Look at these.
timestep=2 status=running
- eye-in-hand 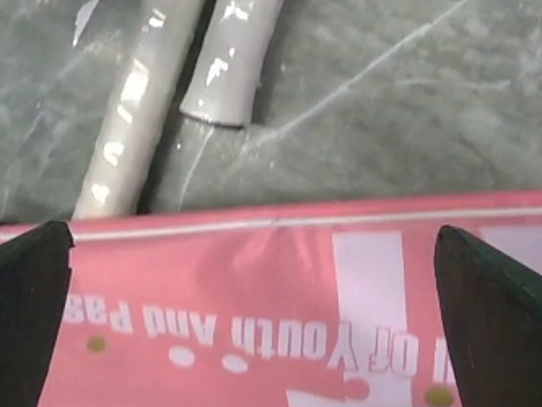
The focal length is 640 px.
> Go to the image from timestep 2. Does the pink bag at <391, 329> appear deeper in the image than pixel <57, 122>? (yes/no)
no
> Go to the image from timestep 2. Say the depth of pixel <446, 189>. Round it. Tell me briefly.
The picture puts pixel <446, 189> at a depth of 28 centimetres.
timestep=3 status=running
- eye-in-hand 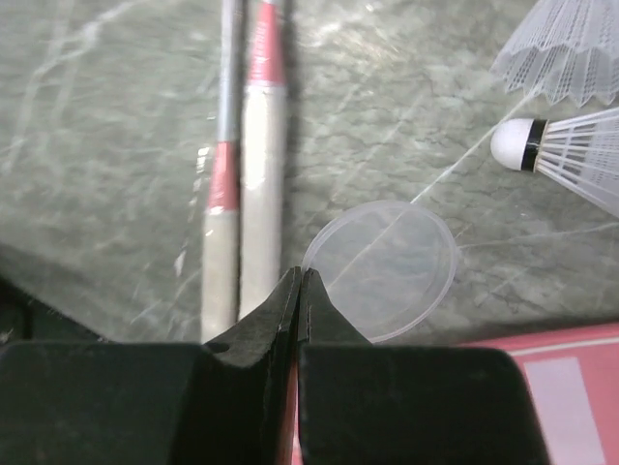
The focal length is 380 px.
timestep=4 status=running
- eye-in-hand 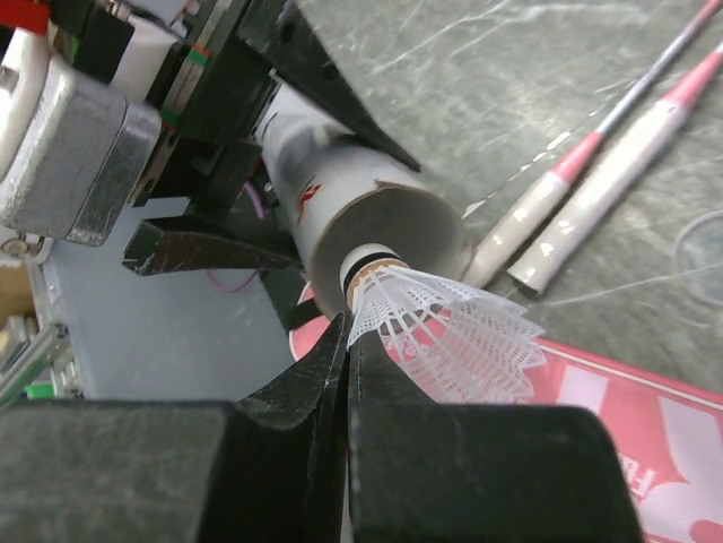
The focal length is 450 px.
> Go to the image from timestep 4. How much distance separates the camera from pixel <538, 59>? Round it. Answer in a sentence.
Seen from the camera, pixel <538, 59> lies at a depth of 39 centimetres.
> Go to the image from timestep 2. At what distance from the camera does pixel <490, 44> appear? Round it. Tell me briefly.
Pixel <490, 44> has a depth from the camera of 26 centimetres.
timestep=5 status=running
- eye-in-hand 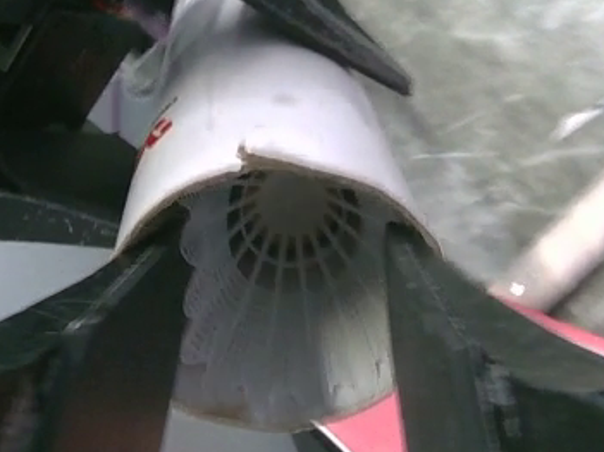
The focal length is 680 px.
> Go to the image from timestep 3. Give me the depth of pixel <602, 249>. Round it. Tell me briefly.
The depth of pixel <602, 249> is 21 centimetres.
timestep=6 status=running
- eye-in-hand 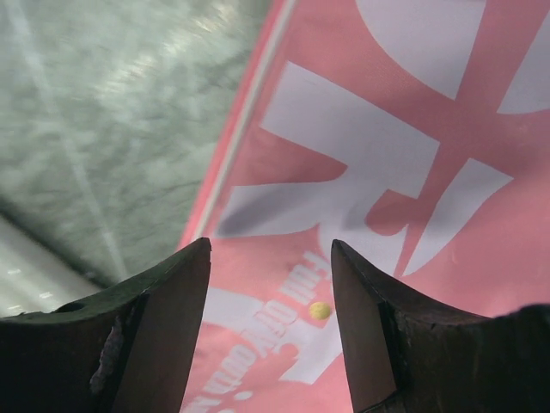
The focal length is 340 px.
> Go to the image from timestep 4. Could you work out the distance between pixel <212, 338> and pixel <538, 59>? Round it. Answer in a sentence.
In the real scene, pixel <212, 338> and pixel <538, 59> are separated by 46 centimetres, point to point.
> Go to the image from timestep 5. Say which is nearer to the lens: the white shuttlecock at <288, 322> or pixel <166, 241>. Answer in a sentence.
When the white shuttlecock at <288, 322> and pixel <166, 241> are compared by distance to the camera, the closer is pixel <166, 241>.
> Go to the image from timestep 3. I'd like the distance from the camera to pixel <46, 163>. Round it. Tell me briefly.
Pixel <46, 163> lies at roughly 33 centimetres from the camera.
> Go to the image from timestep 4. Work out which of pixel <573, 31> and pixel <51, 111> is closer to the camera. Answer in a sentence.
Looking at pixel <573, 31> and pixel <51, 111>, what sits nearer the lens is pixel <51, 111>.
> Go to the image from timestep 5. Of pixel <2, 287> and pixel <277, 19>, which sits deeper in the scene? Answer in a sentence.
Of pixel <2, 287> and pixel <277, 19>, the one sitting further away is pixel <2, 287>.
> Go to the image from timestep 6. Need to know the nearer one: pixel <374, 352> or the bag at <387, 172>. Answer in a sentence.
Between pixel <374, 352> and the bag at <387, 172>, the one more in the foreground is pixel <374, 352>.
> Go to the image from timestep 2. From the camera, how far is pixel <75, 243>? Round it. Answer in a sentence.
Judging by eye, pixel <75, 243> is 28 centimetres from the camera.
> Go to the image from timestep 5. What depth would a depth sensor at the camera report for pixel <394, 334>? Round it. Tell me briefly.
The camera is separated from pixel <394, 334> by 13 centimetres.
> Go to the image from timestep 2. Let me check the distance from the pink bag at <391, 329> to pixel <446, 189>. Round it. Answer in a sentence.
The distance of the pink bag at <391, 329> from pixel <446, 189> is about 6 centimetres.
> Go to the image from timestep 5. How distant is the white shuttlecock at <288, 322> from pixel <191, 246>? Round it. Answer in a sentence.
The Euclidean distance from pixel <191, 246> to the white shuttlecock at <288, 322> measures 3 centimetres.
